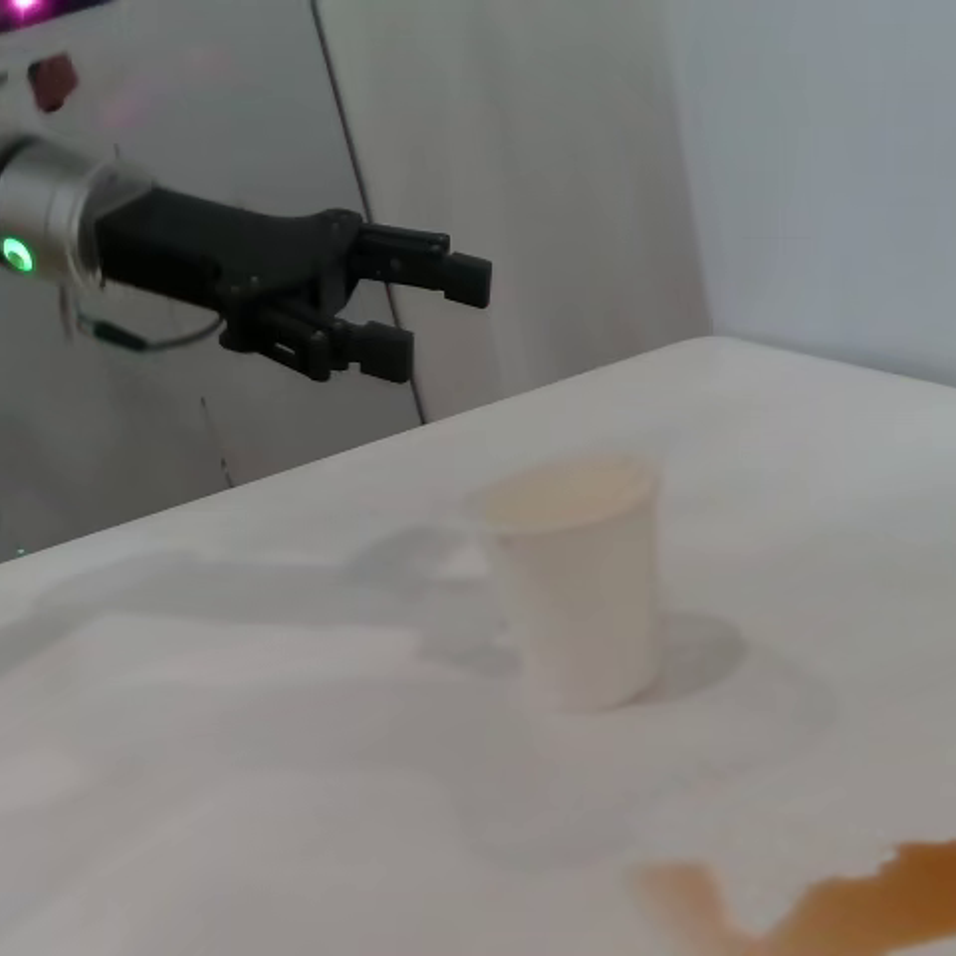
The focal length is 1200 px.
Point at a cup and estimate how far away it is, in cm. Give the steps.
Pixel: (578, 584)
Edge pixels: (565, 459), (571, 710)
Span in pixels = √((571 - 565)² + (710 - 459)²) = 251 px
True span ≈ 9.4 cm
Distance = focal length × true span / span in pixels = 1200 × 9.4 / 251 = 44.9 cm
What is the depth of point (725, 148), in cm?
81.1
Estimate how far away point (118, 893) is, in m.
0.402
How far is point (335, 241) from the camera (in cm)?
49.0
